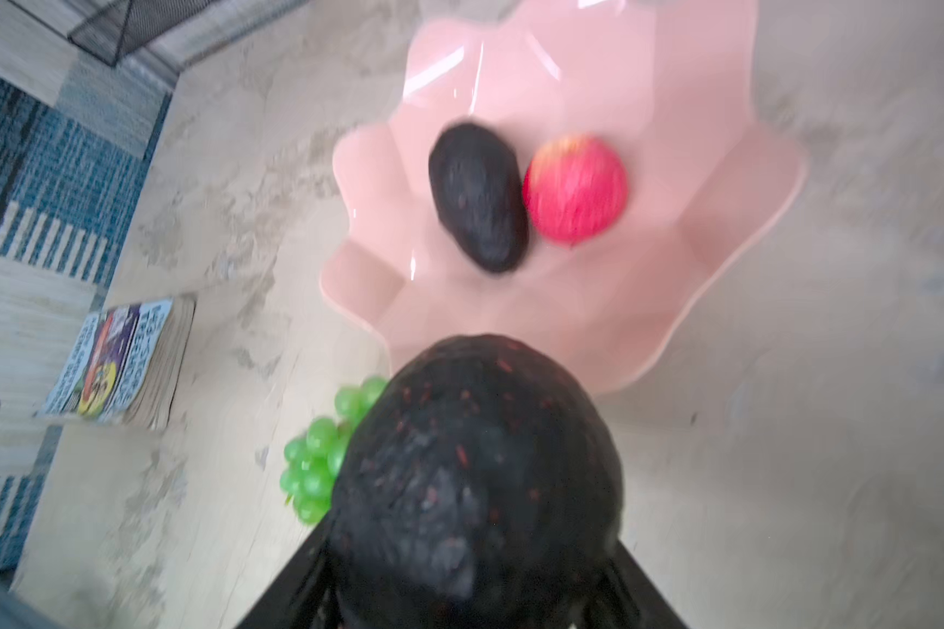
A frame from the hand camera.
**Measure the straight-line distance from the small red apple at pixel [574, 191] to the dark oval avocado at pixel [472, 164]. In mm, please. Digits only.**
61

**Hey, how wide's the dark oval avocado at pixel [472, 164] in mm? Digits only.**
52

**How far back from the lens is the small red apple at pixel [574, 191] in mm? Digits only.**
193

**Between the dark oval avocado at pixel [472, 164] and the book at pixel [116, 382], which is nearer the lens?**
dark oval avocado

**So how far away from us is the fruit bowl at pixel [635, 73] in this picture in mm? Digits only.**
214

